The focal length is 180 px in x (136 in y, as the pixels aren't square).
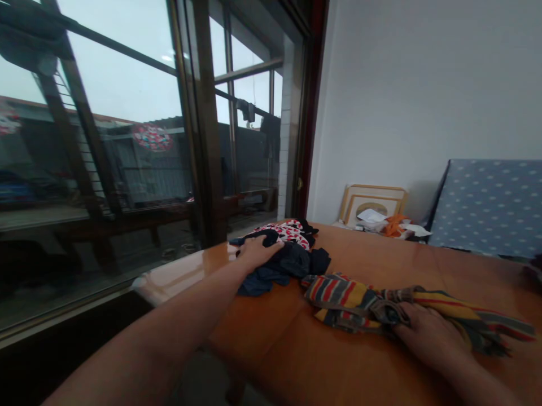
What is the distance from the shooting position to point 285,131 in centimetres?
150.3

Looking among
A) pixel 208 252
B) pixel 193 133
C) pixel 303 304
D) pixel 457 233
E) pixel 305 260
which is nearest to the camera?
pixel 303 304

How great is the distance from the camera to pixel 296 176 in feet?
4.953

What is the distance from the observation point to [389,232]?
117.1 centimetres

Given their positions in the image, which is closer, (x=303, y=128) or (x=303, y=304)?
(x=303, y=304)

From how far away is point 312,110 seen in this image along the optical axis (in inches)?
53.23

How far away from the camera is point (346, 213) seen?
160.1 cm

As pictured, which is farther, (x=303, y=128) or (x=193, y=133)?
(x=303, y=128)

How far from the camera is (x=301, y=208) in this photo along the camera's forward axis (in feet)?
5.256

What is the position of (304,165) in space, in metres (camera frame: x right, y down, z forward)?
(0.283, -0.405, 1.473)

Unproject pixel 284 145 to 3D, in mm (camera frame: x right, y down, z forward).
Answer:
(124, -643, 1550)

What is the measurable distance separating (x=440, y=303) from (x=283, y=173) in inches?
58.21

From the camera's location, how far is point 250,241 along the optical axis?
0.487 m

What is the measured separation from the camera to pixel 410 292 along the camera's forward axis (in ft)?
1.135

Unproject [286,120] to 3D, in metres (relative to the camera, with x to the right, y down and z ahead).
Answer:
(0.130, -0.886, 1.491)

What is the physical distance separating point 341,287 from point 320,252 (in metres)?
0.251

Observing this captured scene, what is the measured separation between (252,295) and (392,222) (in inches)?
48.94

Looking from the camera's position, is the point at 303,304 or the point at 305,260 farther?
the point at 305,260

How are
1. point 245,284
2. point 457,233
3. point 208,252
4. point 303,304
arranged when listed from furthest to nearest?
1. point 457,233
2. point 208,252
3. point 245,284
4. point 303,304

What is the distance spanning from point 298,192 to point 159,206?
1.008 metres

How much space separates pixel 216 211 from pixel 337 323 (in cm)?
74.4

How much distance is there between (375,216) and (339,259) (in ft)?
3.465

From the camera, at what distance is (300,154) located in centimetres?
144.3
